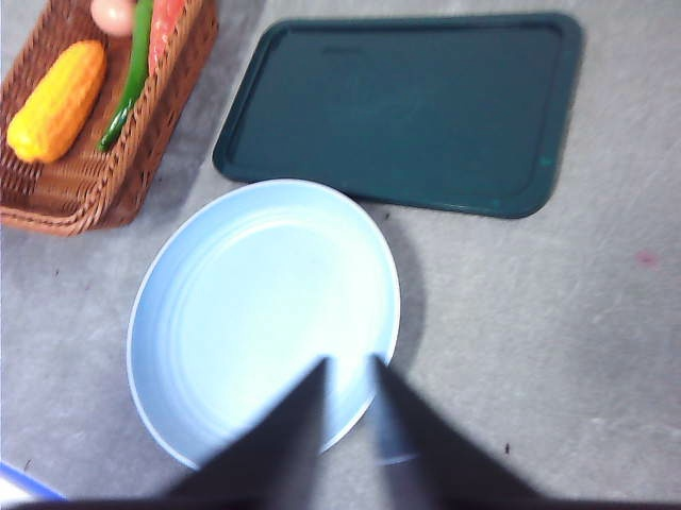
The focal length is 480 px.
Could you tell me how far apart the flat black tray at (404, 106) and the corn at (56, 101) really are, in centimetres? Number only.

32.2

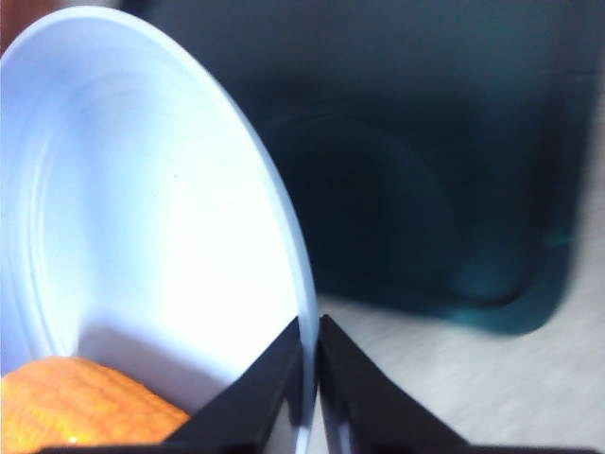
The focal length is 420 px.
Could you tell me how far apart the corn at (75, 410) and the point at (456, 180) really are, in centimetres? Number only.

15.7

